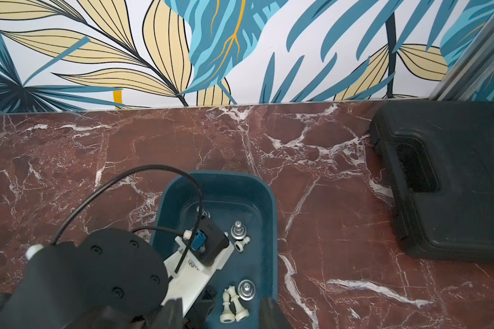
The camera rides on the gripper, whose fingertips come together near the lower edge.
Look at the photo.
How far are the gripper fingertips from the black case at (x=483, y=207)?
39.8 cm.
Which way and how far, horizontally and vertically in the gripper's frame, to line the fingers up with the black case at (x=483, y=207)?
33.4 cm to the right, 8.8 cm down.
